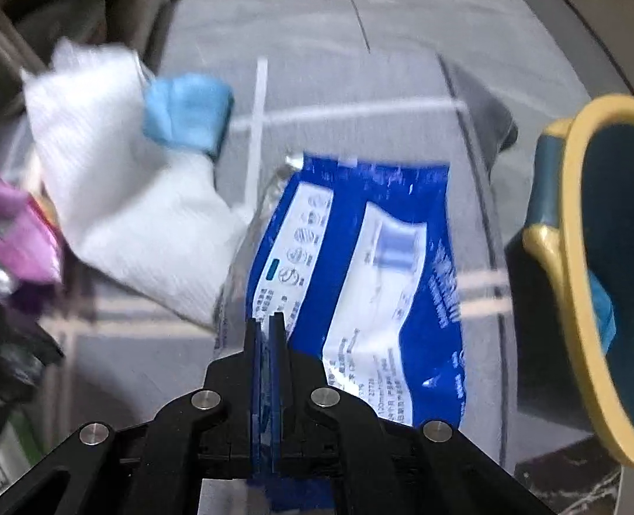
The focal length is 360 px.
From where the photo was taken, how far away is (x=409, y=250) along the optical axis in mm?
167

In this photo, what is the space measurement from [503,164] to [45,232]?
0.523 meters

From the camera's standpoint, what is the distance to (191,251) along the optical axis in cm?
17.6

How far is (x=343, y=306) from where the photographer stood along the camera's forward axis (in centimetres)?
15.2

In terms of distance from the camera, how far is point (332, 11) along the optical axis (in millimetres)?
581

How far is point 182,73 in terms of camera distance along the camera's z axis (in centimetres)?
55.2

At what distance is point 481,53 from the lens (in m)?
0.526

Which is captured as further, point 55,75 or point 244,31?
point 244,31

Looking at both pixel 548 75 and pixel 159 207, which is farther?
pixel 548 75

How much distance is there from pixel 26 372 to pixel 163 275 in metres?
0.089

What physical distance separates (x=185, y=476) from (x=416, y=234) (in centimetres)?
14.5

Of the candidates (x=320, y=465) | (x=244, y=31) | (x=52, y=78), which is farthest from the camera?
(x=244, y=31)

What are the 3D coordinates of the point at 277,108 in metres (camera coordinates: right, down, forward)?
(-0.024, -0.097, 0.220)

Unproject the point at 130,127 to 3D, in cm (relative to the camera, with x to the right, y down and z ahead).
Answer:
(-10.2, -7.3, 17.1)

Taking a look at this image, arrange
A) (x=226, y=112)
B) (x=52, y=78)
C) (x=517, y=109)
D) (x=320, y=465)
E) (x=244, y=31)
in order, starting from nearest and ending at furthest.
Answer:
(x=320, y=465), (x=52, y=78), (x=226, y=112), (x=517, y=109), (x=244, y=31)

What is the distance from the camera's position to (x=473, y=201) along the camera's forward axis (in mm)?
188

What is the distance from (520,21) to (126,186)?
819 mm

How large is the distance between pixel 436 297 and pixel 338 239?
0.054 m

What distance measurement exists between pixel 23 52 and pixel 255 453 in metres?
0.383

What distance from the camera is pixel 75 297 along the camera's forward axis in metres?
0.189

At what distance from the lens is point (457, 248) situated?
0.180 metres

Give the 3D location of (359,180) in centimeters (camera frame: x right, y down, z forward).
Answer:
(2.2, -3.8, 17.5)
